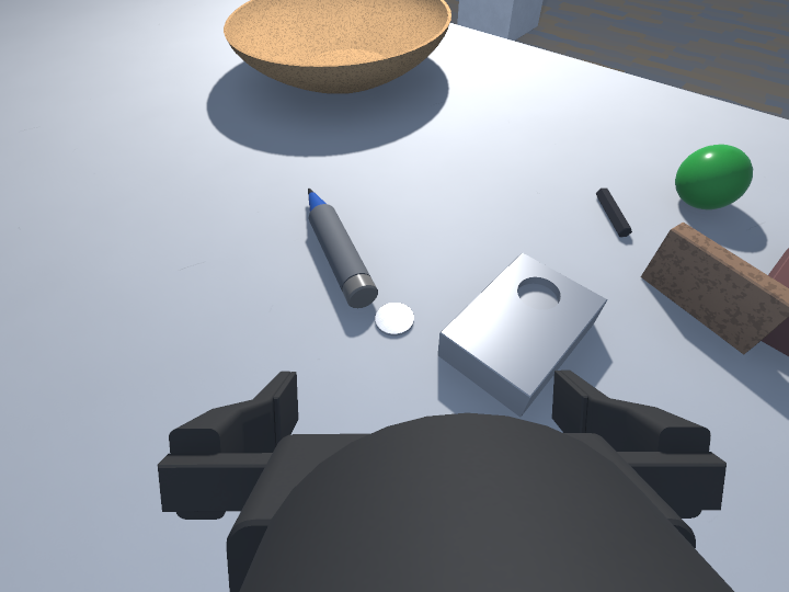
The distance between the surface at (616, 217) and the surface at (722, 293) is 8.0 cm.
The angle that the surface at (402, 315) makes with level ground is 0°.
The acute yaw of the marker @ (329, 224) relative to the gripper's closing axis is 67°.
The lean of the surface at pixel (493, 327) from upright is 90°.
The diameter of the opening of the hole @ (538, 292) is 2.1 cm.
